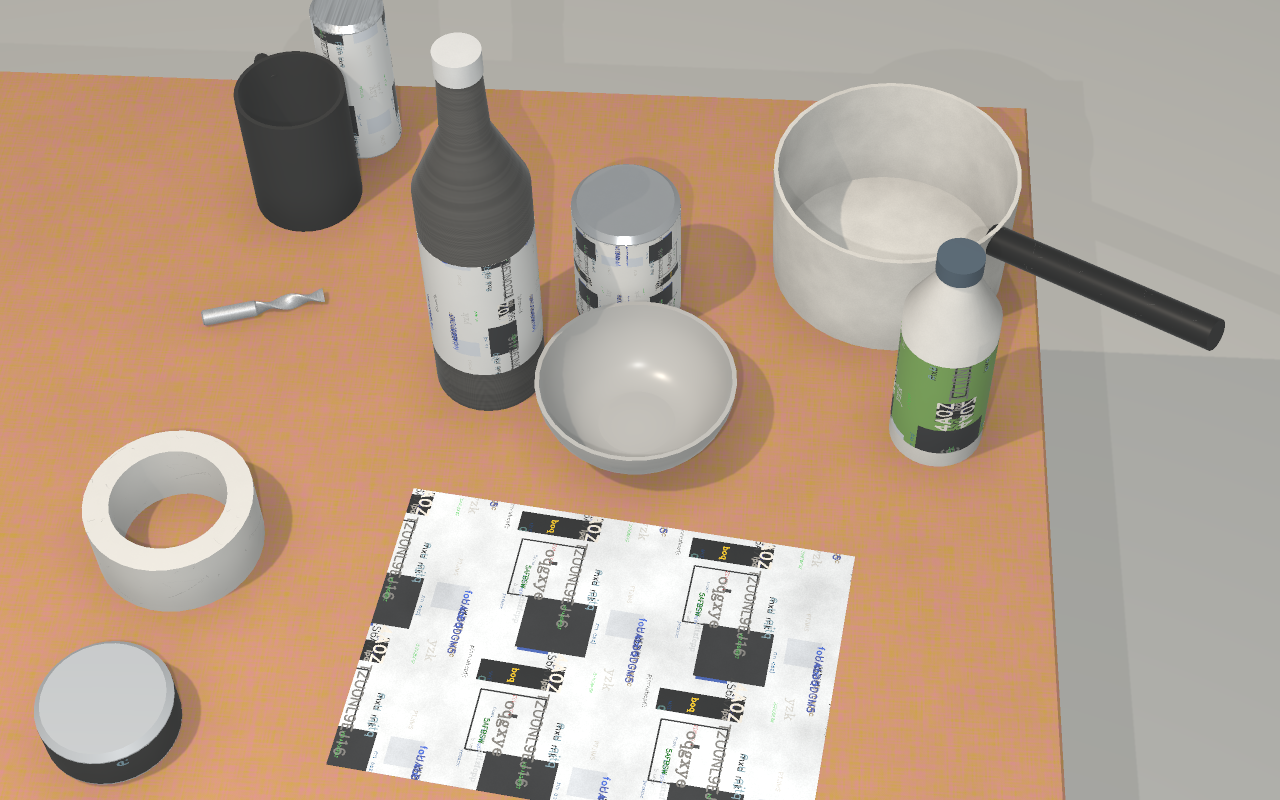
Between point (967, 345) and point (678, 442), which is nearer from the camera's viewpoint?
point (967, 345)

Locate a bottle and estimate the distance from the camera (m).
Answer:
[946,359], 1.380 m

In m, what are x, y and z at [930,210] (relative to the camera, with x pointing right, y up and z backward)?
(0.213, 0.139, -1.606)

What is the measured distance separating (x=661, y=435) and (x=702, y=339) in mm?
71

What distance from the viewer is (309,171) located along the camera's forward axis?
156.0cm

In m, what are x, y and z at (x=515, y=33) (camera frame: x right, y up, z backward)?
(-0.157, 0.462, -2.762)

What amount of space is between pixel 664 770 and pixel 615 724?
44mm

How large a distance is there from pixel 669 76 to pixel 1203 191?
2.161ft

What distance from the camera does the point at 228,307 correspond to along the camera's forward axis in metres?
1.550

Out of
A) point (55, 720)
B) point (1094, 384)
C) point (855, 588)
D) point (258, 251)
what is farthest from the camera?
point (1094, 384)

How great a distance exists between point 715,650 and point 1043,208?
1.312 m

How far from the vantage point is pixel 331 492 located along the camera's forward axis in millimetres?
1465

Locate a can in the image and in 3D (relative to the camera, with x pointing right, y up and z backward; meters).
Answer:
[108, 712], at (-0.321, -0.189, -1.326)

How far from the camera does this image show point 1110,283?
4.661ft

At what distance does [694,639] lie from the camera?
1391 millimetres

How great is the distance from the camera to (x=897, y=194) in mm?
1616

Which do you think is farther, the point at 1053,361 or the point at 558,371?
the point at 1053,361

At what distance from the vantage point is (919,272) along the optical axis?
4.800 feet

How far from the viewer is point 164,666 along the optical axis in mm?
1348
